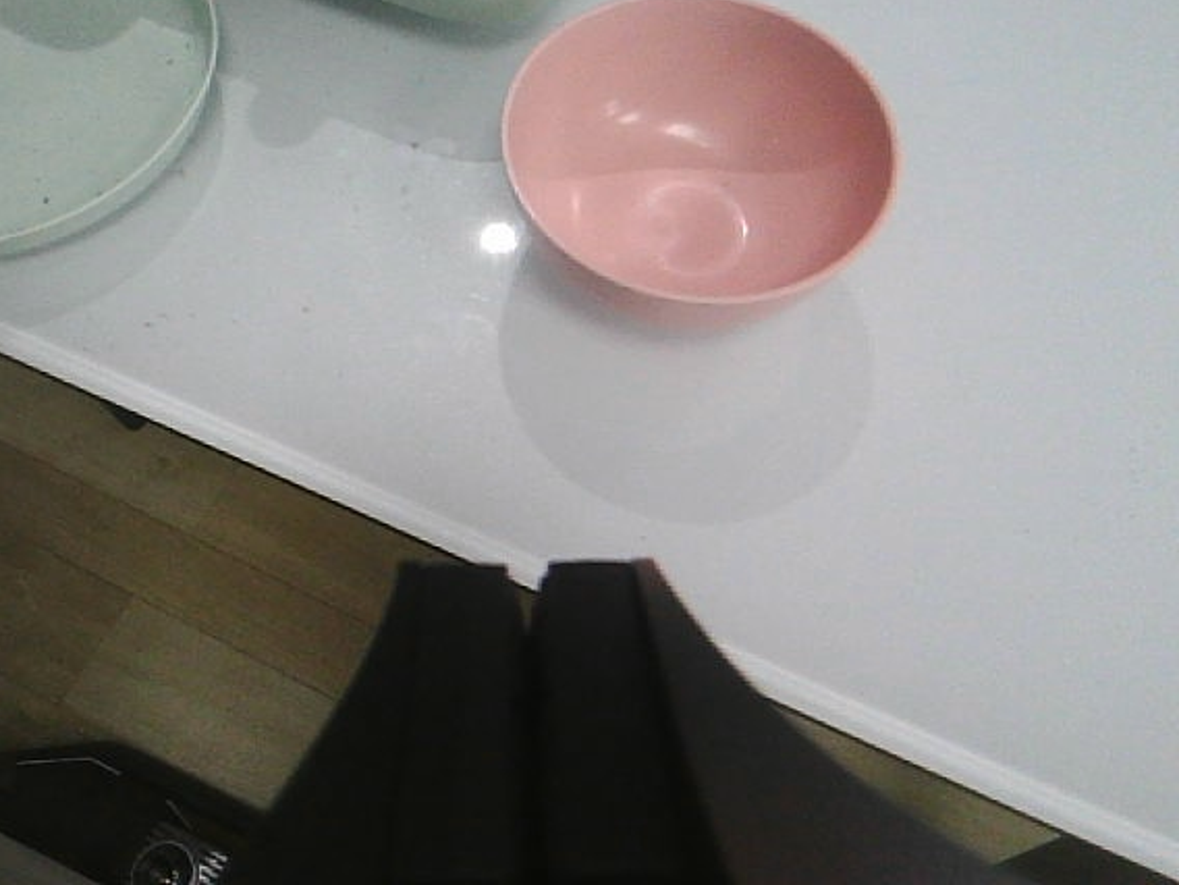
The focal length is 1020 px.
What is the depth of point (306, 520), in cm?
115.1
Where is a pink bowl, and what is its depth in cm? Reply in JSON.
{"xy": [702, 148], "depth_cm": 40.5}
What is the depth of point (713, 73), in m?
0.400
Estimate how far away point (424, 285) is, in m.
0.389
